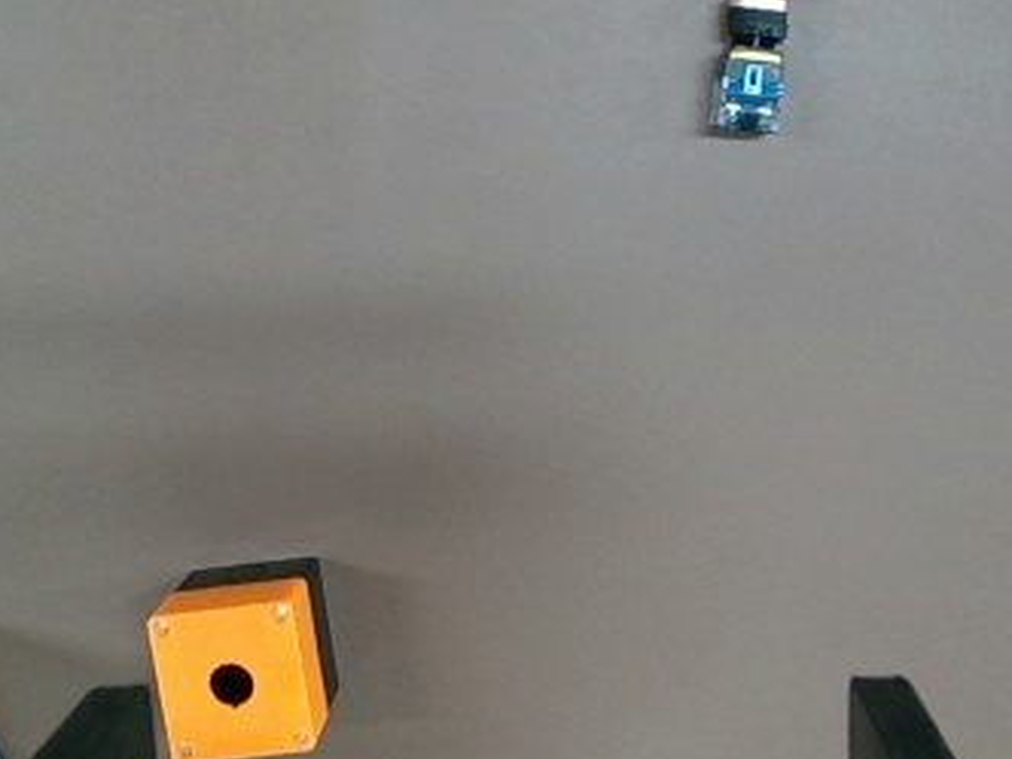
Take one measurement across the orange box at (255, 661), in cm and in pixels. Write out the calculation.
True size ≈ 8.3 cm
Opposite edges: (158, 676), (330, 650)
Apparent size = √((330 - 158)² + (676 - 650)²) = 174 px
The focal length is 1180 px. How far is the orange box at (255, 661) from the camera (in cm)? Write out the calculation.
Depth = focal length × true size / apparent size = 1180 × 8.3 / 174 = 56.3 cm
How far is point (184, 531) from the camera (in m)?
0.629
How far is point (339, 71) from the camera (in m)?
0.601
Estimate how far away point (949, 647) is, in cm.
63.7
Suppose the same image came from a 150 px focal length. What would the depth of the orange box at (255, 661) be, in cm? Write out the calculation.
Depth = focal length × true size / apparent size = 150 × 8.3 / 174 = 7.2 cm
